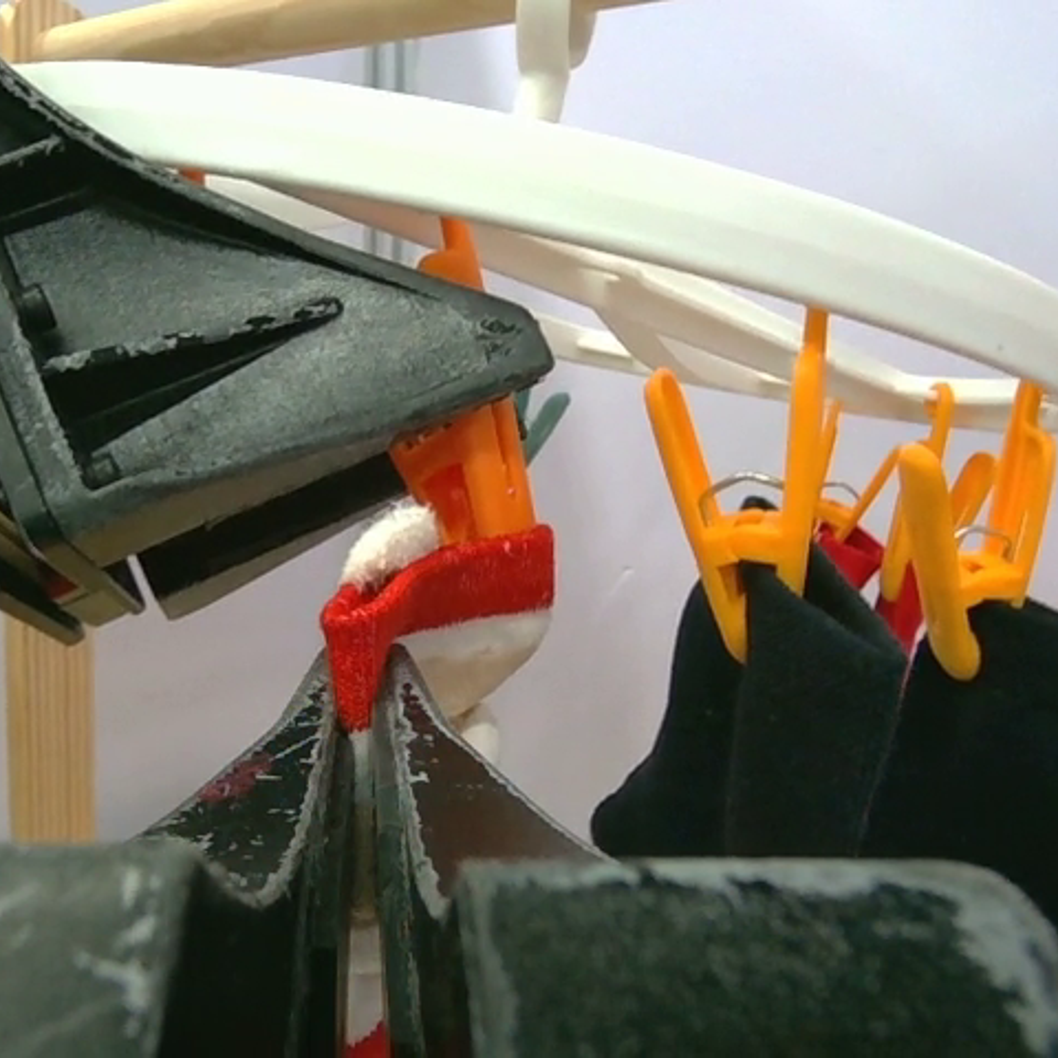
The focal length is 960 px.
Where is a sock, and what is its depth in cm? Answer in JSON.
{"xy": [825, 660], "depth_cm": 16.1}
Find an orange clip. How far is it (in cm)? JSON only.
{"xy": [461, 457], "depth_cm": 15.6}
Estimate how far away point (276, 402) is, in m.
0.14
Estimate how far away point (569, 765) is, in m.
0.77
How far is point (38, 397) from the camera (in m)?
0.13
